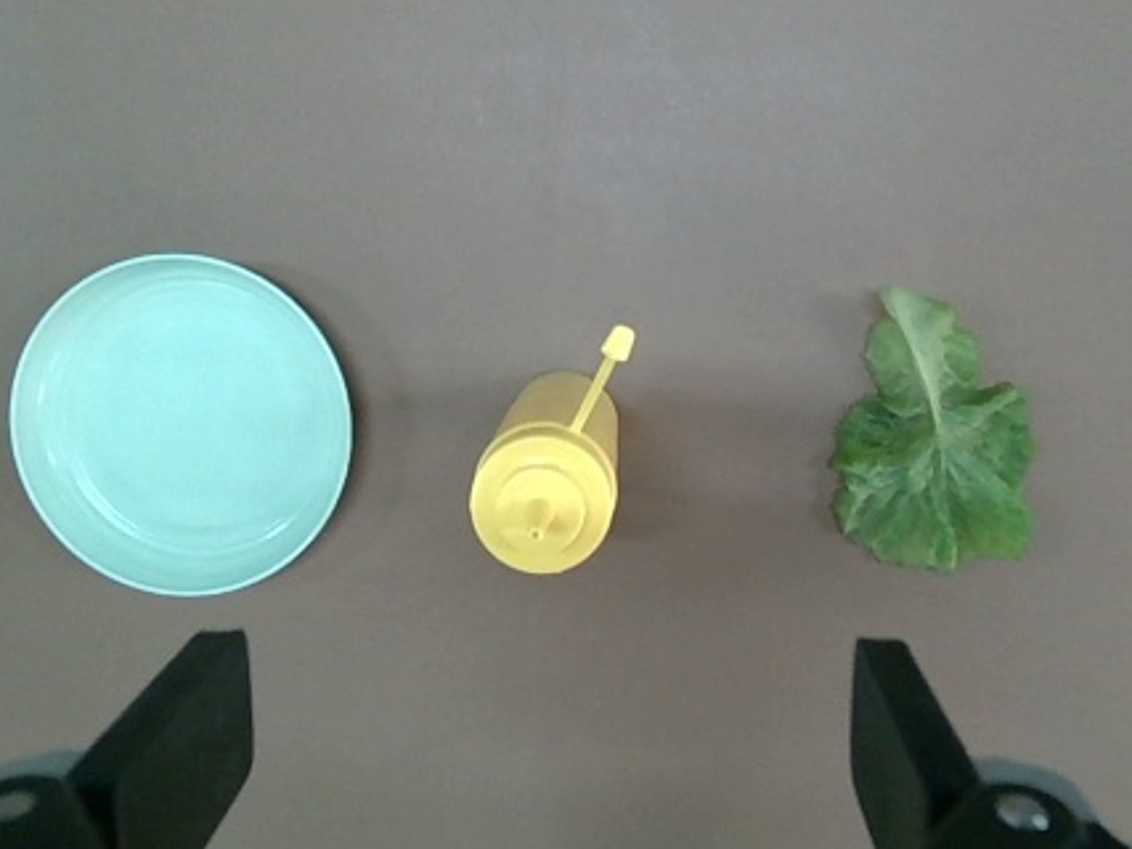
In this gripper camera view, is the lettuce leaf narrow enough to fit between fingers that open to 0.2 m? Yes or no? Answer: Yes.
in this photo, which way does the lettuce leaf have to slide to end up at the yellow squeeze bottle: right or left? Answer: Left.
